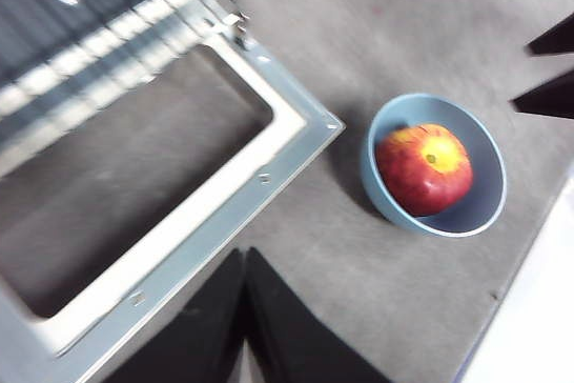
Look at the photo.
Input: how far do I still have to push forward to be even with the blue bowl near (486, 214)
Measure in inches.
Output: 9.2
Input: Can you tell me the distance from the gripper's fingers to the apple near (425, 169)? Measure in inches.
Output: 11.0
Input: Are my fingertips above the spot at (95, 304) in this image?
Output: yes
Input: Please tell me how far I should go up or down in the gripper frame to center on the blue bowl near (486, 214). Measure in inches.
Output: 4.4 down
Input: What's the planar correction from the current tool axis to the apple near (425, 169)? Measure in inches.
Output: 5.4 to the right, 2.9 down
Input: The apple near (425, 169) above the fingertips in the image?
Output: yes
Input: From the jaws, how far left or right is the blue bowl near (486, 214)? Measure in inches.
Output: 7.5 to the right
